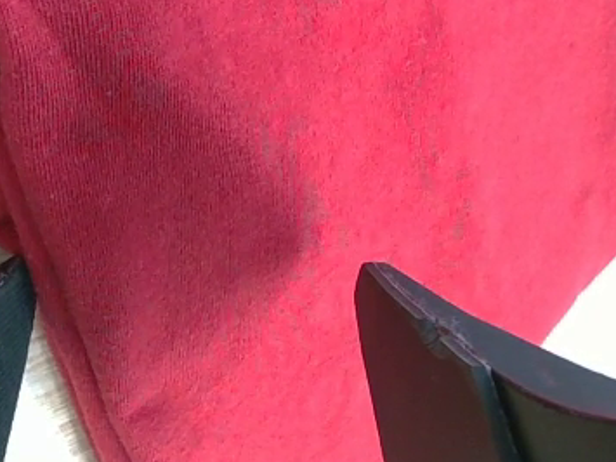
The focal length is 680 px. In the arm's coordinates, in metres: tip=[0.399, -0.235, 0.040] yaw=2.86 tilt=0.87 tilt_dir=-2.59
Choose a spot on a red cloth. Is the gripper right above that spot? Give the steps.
Red cloth: pixel (245, 32)
Where the gripper would land: (199, 271)
Gap right in the picture ≈ 0.006 m
Gap up in the picture ≈ 0.051 m
Picture right, in the arm's axes = (cos(yaw), sin(yaw)) = (cos(2.86), sin(2.86)) = (-0.961, 0.278)
Picture up, in the arm's axes = (-sin(yaw), cos(yaw)) = (-0.278, -0.961)
Move = gap right × picture right + gap up × picture up = 0.006 × (-0.961, 0.278) + 0.051 × (-0.278, -0.961) = (-0.020, -0.047) m
Target = tip + move = (0.399, -0.235) + (-0.020, -0.047) = (0.379, -0.282) m
Distance to move = √((-0.020)² + (-0.047)²) = 0.051 m
Lined up (within 0.02 m)? 0.051 ≥ 0.02, so no
